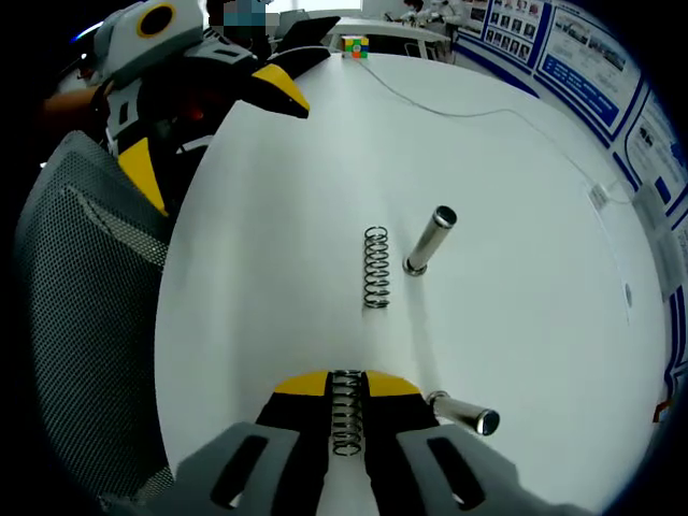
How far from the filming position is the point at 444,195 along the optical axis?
0.175 metres

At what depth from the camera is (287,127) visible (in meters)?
0.218

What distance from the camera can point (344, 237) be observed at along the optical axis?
6.18 inches

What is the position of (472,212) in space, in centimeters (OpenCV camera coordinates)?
(10.6, -4.5, 16.9)

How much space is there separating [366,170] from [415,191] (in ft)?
0.153

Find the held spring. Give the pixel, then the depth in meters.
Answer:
(344, 411), 0.108 meters

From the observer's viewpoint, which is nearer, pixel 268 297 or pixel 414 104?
pixel 268 297

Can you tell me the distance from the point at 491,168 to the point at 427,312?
0.184m

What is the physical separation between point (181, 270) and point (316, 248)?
0.372ft

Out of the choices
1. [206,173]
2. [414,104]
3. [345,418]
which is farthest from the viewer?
[414,104]

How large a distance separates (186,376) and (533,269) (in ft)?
0.934

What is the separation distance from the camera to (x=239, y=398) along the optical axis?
0.367ft

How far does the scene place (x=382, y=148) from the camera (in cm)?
19.8

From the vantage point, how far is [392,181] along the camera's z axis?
18.0cm

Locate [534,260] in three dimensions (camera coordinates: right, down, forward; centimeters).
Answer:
(16.5, -0.4, 15.1)

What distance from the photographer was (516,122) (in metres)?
0.265

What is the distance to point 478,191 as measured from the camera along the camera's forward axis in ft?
0.587

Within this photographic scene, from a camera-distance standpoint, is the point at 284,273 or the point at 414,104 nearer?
the point at 284,273
